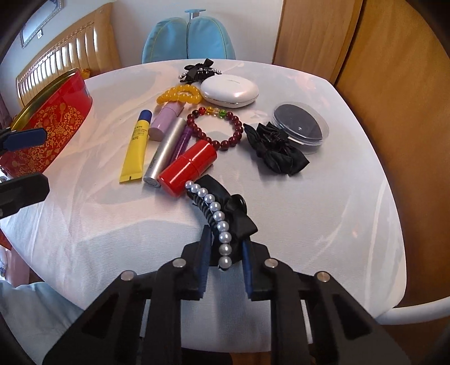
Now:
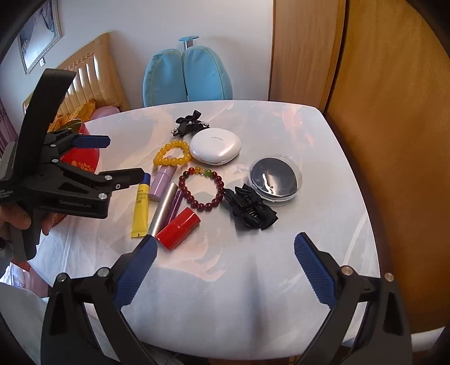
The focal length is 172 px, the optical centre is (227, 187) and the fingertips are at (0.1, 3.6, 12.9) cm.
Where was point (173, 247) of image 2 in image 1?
[180, 192]
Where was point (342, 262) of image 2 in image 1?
[373, 222]
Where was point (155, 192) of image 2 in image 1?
[159, 126]
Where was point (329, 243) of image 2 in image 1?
[359, 199]
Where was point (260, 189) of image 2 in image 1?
[287, 128]
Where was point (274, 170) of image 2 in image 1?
[298, 115]
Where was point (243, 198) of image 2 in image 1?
[270, 135]
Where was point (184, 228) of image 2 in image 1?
[197, 163]
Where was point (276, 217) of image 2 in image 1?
[307, 161]
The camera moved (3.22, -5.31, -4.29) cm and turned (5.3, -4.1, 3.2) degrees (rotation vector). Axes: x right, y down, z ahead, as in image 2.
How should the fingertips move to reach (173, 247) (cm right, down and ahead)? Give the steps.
Same point in image 1: (180, 192)
Lens distortion: too large to triangulate
Depth ~ 18.4 cm
Right of the camera ~ -6.2 cm
Down from the camera ~ 7.0 cm
From the fingertips = (right, down, depth) - fingertips = (-6.2, 7.0, 18.4) - (0.1, 3.6, 12.9) = (-6.3, 3.4, 5.5) cm
If I closed now, would that point be between the fingertips? no
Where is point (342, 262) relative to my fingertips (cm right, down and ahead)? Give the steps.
Same point in image 1: (373, 222)
Lens distortion: too large to triangulate
Depth ~ 16.9 cm
Right of the camera ~ 14.9 cm
Down from the camera ~ 9.7 cm
From the fingertips = (right, down, depth) - fingertips = (14.9, 9.7, 16.9) - (0.1, 3.6, 12.9) = (14.8, 6.1, 4.0) cm
If I closed now, would that point be between the fingertips? no
